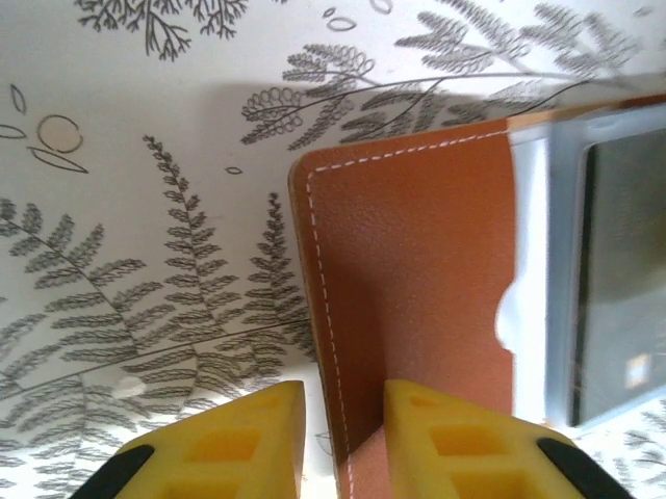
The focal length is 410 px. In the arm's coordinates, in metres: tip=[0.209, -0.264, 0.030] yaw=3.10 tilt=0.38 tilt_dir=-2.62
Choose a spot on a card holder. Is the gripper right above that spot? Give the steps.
Card holder: at (417, 269)
Going straight down, the gripper lands at: (343, 396)
Error right in the picture: about 0.020 m
Error up in the picture: about 0.029 m
Picture right, in the arm's axes = (cos(yaw), sin(yaw)) = (cos(3.10), sin(3.10)) = (-0.999, 0.042)
Picture up, in the arm's axes = (-sin(yaw), cos(yaw)) = (-0.042, -0.999)
Move = error right * picture right + error up * picture up = 0.020 * (-0.999, 0.042) + 0.029 * (-0.042, -0.999) = (-0.021, -0.028) m
New position = tip + move = (0.209, -0.264) + (-0.021, -0.028) = (0.188, -0.292) m
Distance to move = sqrt((-0.021)^2 + (-0.028)^2) = 0.035 m
Lined up (within 0.02 m)? 0.035 >= 0.02, so no
